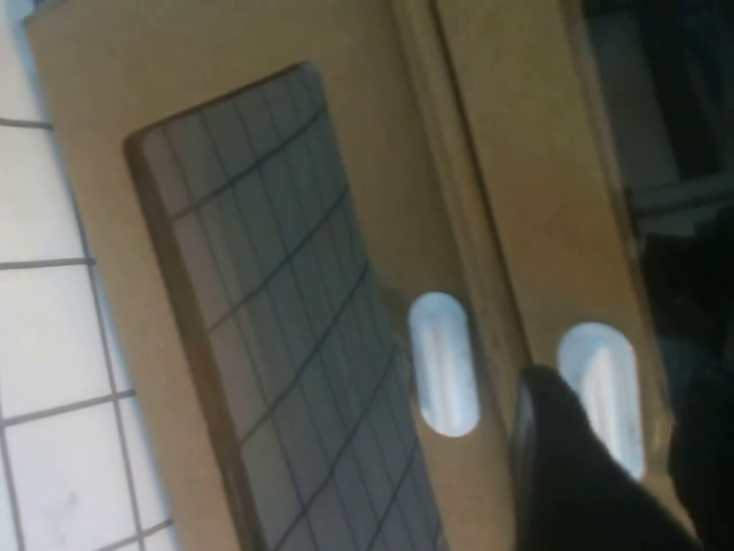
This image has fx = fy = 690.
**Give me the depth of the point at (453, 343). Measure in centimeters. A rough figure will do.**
approximately 19 cm

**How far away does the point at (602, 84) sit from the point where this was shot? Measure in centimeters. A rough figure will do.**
approximately 16 cm

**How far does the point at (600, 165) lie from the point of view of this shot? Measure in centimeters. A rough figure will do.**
approximately 16 cm

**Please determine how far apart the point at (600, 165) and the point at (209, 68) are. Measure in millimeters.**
approximately 114 mm

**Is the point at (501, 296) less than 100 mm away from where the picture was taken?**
nope

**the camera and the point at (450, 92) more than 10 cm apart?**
yep

